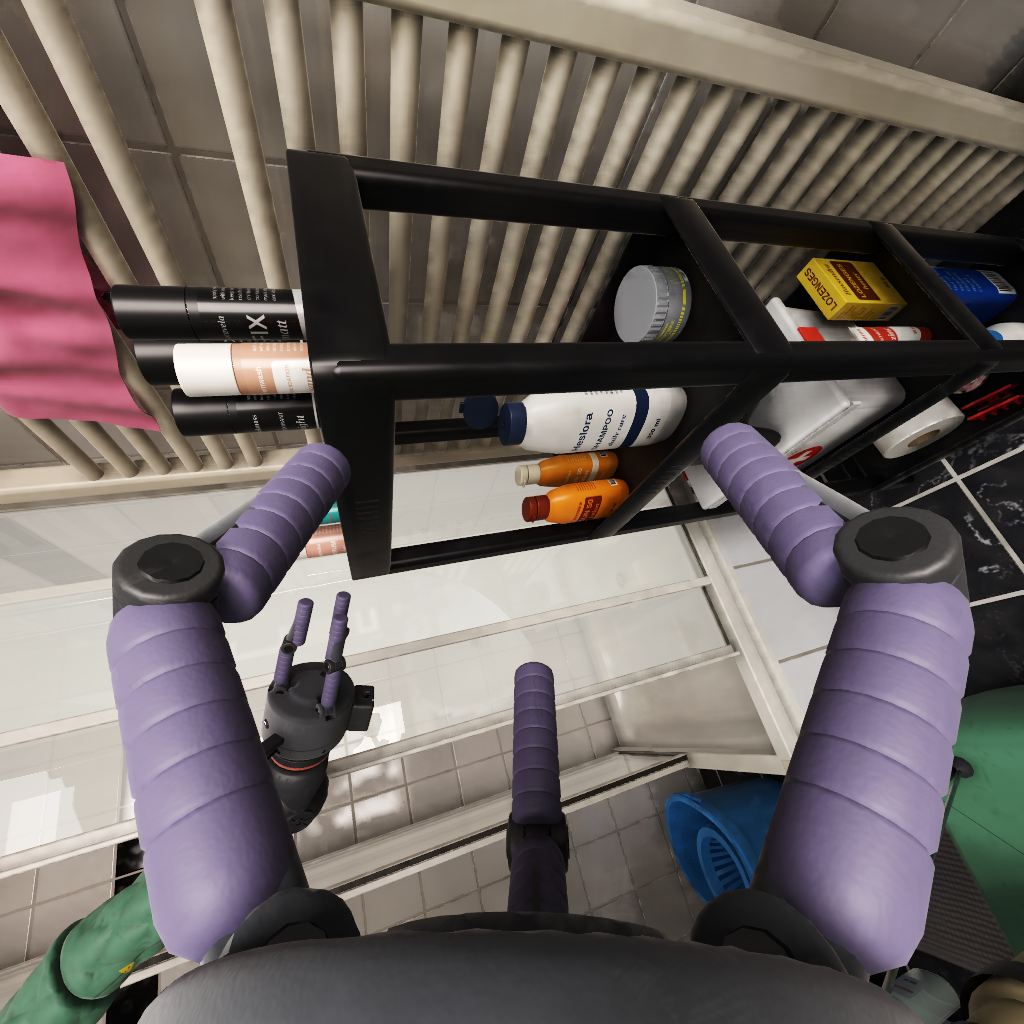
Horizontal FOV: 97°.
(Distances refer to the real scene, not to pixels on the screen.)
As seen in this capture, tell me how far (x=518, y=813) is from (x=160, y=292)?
34.3 cm

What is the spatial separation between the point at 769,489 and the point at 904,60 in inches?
28.69

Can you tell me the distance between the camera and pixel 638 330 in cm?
45.1

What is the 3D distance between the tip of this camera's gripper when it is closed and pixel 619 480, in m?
0.466

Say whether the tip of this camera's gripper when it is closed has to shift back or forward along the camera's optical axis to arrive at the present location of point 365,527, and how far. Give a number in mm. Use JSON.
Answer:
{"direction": "forward", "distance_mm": 271}

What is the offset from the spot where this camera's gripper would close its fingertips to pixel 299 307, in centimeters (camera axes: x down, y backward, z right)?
(-14.6, -17.1, -14.6)

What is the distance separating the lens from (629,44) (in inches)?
13.02

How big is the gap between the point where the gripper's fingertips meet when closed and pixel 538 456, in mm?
872

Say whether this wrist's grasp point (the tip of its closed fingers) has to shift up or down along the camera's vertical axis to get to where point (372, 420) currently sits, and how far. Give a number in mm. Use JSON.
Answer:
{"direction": "up", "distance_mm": 65}

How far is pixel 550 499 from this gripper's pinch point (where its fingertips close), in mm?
417

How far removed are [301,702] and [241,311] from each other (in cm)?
35.0

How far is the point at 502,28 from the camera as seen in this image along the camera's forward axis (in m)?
0.306

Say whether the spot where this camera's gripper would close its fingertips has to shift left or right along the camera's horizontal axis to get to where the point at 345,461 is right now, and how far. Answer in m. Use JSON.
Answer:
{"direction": "left", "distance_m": 0.045}

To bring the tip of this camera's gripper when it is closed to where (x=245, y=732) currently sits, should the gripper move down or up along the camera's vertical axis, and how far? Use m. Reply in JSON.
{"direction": "down", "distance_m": 0.020}

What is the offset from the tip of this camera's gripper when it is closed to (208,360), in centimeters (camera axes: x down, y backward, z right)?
(-9.6, -12.8, -17.8)

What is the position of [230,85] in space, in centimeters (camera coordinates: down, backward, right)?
(-28.4, -30.0, -18.7)

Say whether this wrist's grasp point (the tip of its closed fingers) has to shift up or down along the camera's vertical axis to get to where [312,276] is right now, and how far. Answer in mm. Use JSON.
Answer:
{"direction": "up", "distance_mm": 145}

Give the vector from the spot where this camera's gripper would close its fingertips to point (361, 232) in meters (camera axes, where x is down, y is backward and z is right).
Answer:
(-0.187, -0.157, -0.100)

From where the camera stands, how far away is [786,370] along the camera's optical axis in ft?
1.146

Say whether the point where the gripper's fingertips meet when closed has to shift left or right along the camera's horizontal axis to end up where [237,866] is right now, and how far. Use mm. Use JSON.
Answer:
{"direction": "left", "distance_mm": 33}
